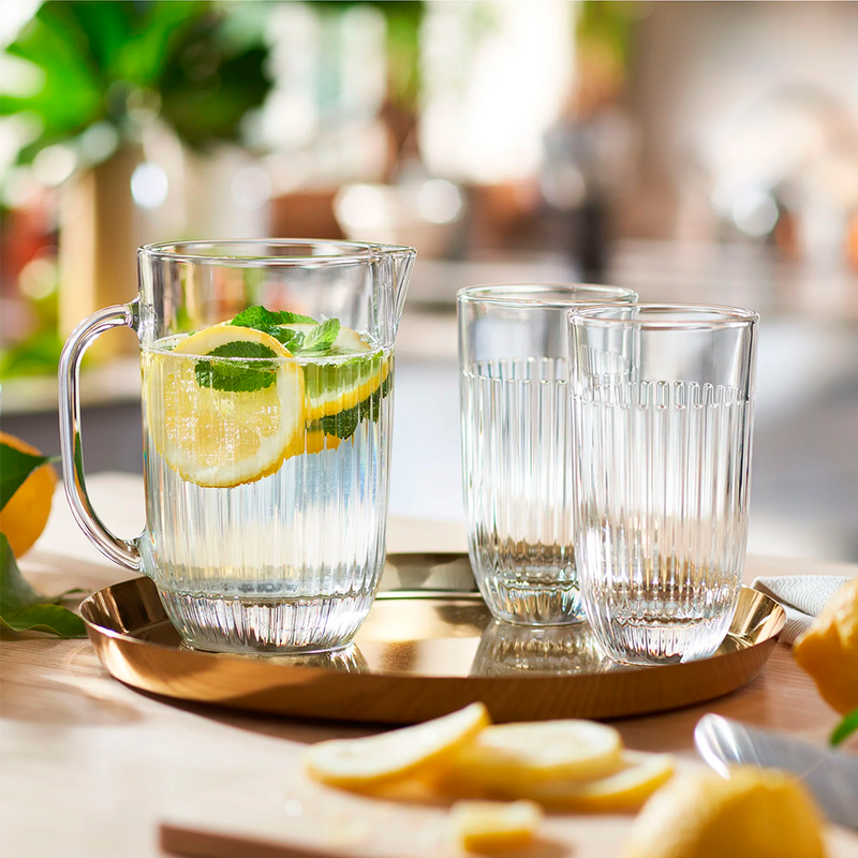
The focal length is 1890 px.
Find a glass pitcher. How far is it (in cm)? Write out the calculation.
Pixel: (256, 435)
Endpoints: (250, 651), (263, 242)
Span in the image = √((263 − 250)² + (651 − 242)²) = 409 px
Real span ≈ 16.4 cm
Distance from the camera = focal length × real span / span in the image = 1890 × 16.4 / 409 = 75.8 cm
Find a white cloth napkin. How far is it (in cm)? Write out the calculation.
Pixel: (799, 598)
Endpoints: (782, 605), (848, 579)
Span in the image = √((848 − 782)² + (605 − 579)²) = 71 px
Real span ≈ 3.2 cm
Distance from the camera = focal length × real span / span in the image = 1890 × 3.2 / 71 = 85.2 cm
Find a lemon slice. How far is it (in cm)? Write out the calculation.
Pixel: (395, 751)
Endpoints: (309, 772), (487, 723)
Span in the image = √((487 − 309)² + (772 − 723)²) = 185 px
Real span ≈ 6.2 cm
Distance from the camera = focal length × real span / span in the image = 1890 × 6.2 / 185 = 63.3 cm
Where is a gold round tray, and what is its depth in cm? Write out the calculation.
Pixel: (424, 656)
Endpoints: (97, 651), (762, 662)
Span in the image = √((762 − 97)² + (662 − 651)²) = 665 px
Real span ≈ 25.8 cm
Distance from the camera = focal length × real span / span in the image = 1890 × 25.8 / 665 = 73.3 cm
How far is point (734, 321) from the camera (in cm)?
72.7
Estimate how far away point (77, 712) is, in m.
0.711
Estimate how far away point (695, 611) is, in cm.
74.1
